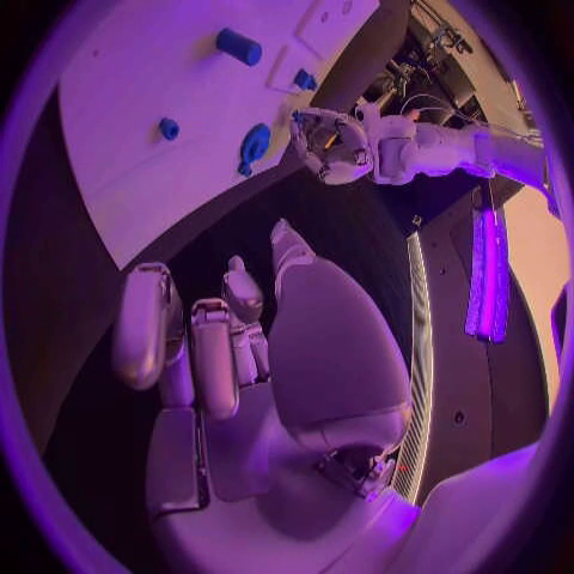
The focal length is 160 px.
Which one is closer to the lens, the point at 197,172 or the point at 236,150, in this image? Format: JSON
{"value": "point at 197,172"}

Which one is closer to the lens, the point at 200,201 or the point at 148,205, in this image? Format: JSON
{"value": "point at 148,205"}

Which one is closer to the lens, the point at 211,219 or the point at 221,145, in this image? Format: JSON
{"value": "point at 221,145"}

